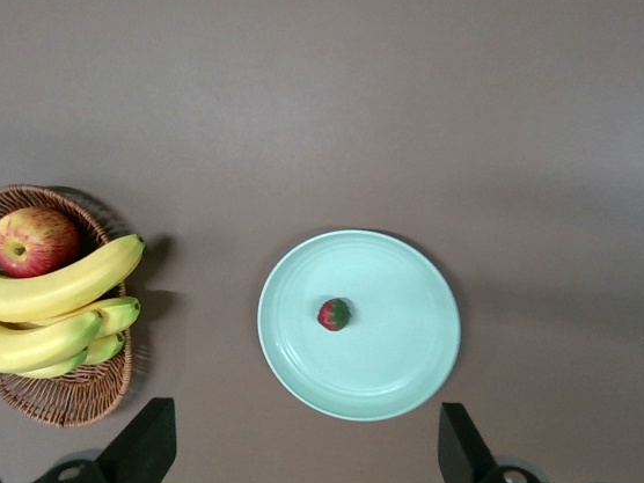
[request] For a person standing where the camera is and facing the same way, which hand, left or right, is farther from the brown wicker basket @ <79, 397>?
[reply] right
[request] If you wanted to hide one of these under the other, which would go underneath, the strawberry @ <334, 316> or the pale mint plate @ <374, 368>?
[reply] the strawberry
